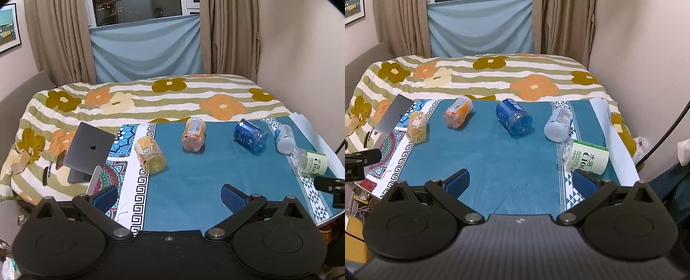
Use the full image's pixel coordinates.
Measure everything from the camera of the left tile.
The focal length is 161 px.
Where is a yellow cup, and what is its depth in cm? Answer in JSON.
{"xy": [150, 156], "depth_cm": 35.7}
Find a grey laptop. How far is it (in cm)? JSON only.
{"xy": [89, 146], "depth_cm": 64.2}
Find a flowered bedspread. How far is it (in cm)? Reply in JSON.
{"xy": [194, 94], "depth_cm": 98.9}
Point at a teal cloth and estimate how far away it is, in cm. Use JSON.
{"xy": [189, 185], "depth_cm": 34.5}
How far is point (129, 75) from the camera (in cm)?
148.0
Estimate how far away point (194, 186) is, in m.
0.34
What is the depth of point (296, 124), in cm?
45.6
